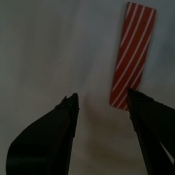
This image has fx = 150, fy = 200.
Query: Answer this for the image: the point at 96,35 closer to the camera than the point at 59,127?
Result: no
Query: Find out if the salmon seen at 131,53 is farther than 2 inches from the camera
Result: yes
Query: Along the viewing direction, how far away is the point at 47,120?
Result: 3.8 inches
